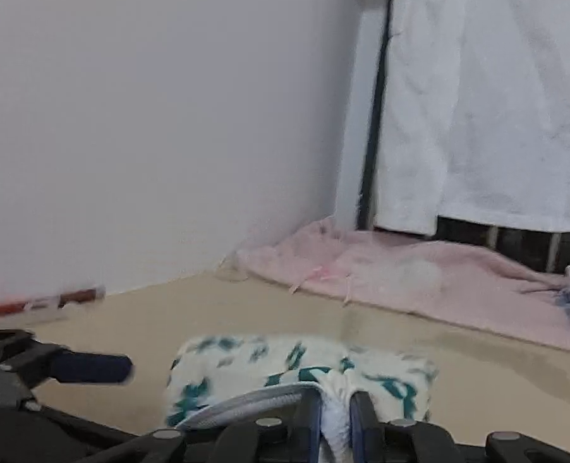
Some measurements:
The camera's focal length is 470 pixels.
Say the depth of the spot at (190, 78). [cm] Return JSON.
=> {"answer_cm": 69.8}
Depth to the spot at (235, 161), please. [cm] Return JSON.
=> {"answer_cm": 83.6}
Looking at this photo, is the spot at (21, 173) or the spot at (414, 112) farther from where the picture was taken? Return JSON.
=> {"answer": "spot at (414, 112)"}
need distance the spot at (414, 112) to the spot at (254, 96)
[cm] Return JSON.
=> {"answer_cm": 30.6}
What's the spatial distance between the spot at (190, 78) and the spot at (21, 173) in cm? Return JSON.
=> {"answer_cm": 31.1}
